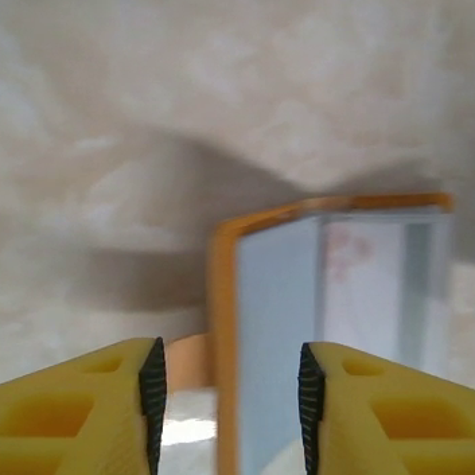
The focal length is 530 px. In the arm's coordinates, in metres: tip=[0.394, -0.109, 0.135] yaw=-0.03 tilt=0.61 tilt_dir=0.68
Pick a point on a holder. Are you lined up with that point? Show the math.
Holder: pixel (280, 315)
Spot straight below the gripper: (85, 241)
Gap right in the picture ≈ 0.069 m
Gap up in the picture ≈ -0.030 m
Picture right, in the arm's axes = (cos(yaw), sin(yaw)) = (cos(-0.03), sin(-0.03)) = (1.000, -0.030)
Picture up, in the arm's axes = (-sin(yaw), cos(yaw)) = (0.030, 1.000)
Move = gap right × picture right + gap up × picture up = 0.069 × (1.000, -0.030) + (-0.030) × (0.030, 1.000) = (0.068, -0.032) m
Goal = tip + move = (0.394, -0.109) + (0.068, -0.032) = (0.462, -0.141) m
Distance to move = √(0.068² + (-0.032)²) = 0.075 m
Lined up (within 0.02 m)? 0.075 ≥ 0.02, so no
